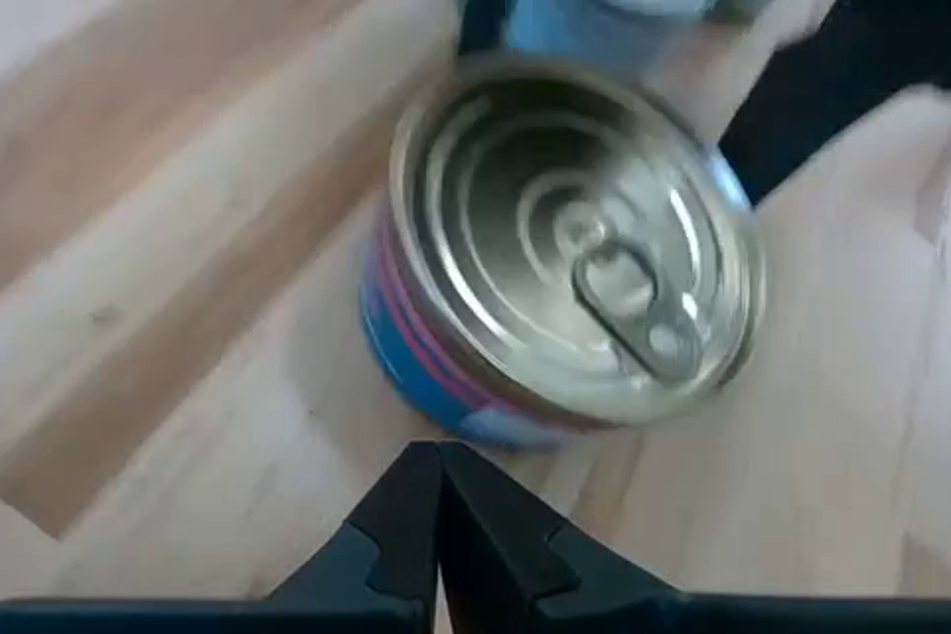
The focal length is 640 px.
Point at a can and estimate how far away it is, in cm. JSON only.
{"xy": [565, 269], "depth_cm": 12.1}
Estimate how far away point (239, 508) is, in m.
0.132
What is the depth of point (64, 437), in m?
0.127
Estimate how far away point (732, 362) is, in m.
0.123
